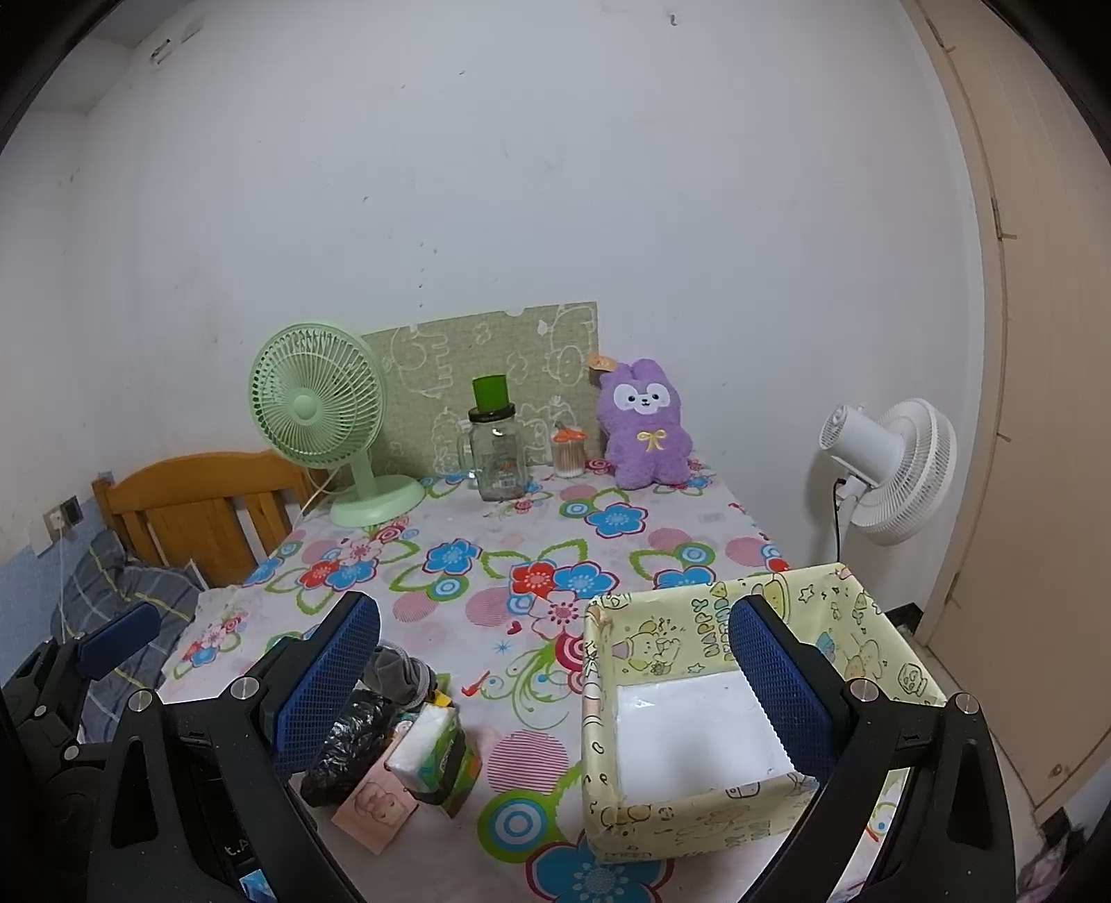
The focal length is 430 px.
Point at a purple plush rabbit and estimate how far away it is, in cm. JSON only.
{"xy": [650, 446], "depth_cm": 63.7}
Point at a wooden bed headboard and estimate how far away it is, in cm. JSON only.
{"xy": [198, 503], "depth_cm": 78.3}
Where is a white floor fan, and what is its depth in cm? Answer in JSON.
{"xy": [900, 462], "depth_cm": 57.9}
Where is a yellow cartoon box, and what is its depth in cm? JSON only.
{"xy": [661, 635], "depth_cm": 27.8}
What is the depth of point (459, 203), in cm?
62.0
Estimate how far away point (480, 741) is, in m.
0.276
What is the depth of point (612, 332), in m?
0.715
